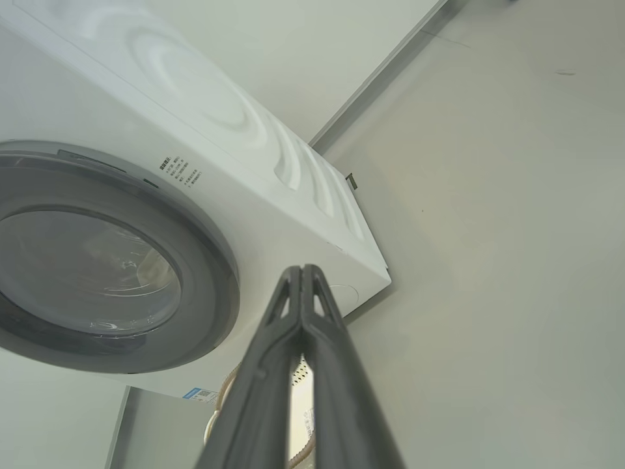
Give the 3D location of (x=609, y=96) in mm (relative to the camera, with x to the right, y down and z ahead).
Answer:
(487, -227, 522)

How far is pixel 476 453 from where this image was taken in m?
0.415

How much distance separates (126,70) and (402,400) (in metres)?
0.608

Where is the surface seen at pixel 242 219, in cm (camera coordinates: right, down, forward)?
(-10.2, -2.2, 46.8)

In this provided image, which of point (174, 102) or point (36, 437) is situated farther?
point (36, 437)

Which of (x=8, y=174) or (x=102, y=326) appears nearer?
(x=8, y=174)

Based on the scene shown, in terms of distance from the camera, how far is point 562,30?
0.663 metres

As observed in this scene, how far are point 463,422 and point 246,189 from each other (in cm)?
43.6

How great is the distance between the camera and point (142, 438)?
45.60 inches

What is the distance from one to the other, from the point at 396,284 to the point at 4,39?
0.653 m

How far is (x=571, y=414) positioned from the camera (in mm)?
368

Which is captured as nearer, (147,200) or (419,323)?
(147,200)

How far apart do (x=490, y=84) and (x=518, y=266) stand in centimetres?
47.1

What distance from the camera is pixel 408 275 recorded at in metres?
0.633

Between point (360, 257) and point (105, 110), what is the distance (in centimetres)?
42.0

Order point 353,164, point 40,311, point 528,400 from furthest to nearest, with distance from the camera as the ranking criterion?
point 353,164, point 40,311, point 528,400

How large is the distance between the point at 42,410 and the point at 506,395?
1.464 m

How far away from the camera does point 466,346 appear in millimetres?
491

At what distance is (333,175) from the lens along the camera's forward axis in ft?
2.591

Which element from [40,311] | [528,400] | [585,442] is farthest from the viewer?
[40,311]

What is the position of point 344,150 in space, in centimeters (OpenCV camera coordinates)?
(10.7, -28.1, 108.3)

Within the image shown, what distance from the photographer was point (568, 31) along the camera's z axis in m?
0.650

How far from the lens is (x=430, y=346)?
0.533m
